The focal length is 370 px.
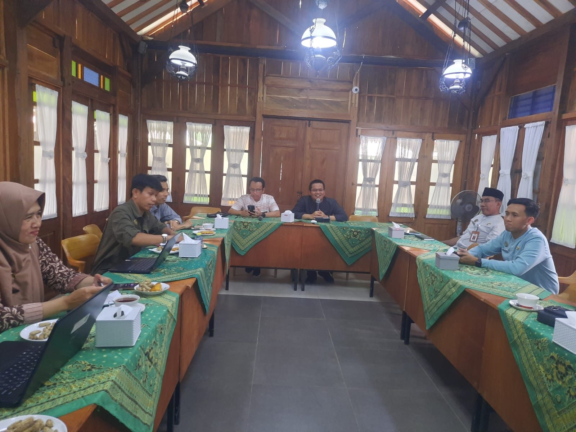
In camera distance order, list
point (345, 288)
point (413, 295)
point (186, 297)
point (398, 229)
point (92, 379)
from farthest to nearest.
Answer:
point (345, 288) > point (398, 229) > point (413, 295) > point (186, 297) > point (92, 379)

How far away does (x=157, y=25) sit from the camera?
6168 millimetres

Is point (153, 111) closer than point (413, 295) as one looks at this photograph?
No

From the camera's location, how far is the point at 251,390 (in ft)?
8.08

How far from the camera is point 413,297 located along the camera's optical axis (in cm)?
324

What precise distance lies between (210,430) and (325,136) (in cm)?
528

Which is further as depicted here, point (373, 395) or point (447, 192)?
point (447, 192)

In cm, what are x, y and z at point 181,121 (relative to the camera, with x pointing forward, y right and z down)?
(643, -187, -165)

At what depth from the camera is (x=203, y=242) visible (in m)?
3.21

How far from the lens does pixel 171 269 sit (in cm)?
233

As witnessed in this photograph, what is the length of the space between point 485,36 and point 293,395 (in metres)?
6.07

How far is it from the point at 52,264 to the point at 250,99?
5.10m

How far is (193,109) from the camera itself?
639 cm

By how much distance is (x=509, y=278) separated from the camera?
2596 millimetres

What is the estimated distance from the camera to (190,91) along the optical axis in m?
6.37

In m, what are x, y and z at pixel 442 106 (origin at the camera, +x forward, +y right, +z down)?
(6.60, 2.78, -1.96)

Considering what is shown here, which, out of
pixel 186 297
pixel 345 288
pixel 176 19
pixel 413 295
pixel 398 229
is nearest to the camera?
pixel 186 297

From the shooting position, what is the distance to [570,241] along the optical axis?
170 inches

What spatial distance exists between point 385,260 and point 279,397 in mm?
2042

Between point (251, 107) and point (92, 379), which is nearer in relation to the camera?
point (92, 379)

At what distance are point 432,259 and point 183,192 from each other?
4.77 metres

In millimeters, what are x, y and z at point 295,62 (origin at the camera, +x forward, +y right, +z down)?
(6328, 121, -2645)

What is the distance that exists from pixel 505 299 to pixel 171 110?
5836mm
